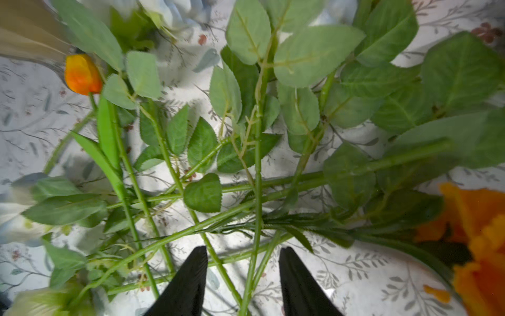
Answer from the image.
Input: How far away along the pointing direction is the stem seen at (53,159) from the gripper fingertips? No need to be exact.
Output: 16 cm
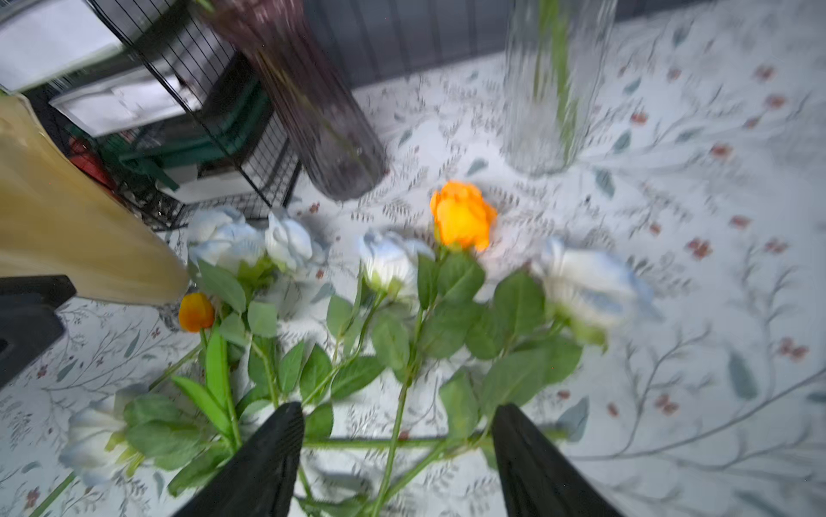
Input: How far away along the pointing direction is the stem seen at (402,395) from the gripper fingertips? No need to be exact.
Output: 9 cm
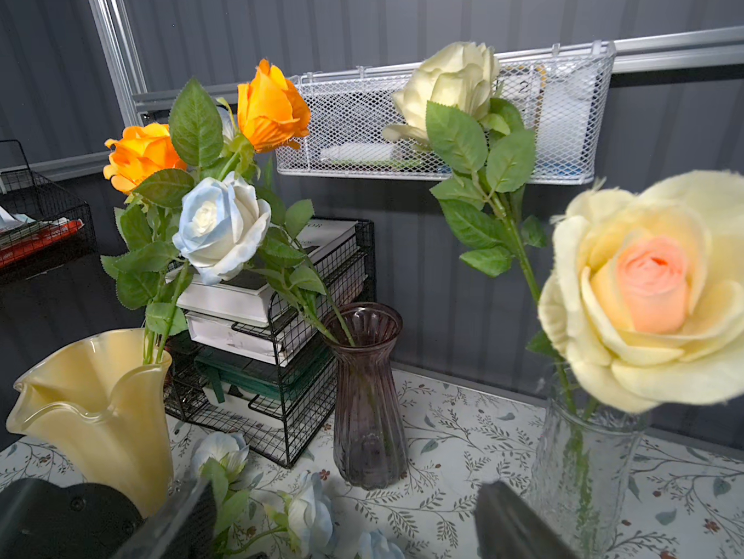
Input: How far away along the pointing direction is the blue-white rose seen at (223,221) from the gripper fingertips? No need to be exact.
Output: 21 cm
